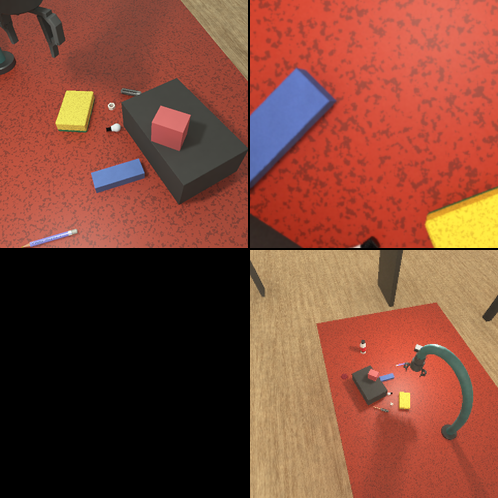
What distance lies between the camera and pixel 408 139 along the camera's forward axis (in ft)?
1.200

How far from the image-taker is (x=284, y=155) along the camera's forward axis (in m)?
0.384

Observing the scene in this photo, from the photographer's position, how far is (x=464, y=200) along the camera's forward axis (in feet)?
1.153

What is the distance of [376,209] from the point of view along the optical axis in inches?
14.68

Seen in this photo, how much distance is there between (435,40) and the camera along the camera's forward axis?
14.10 inches

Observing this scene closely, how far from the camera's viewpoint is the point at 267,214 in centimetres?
38.9

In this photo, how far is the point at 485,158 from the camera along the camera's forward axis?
14.00 inches

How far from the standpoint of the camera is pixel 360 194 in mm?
375

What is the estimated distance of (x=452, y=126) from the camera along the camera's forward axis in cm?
35.9
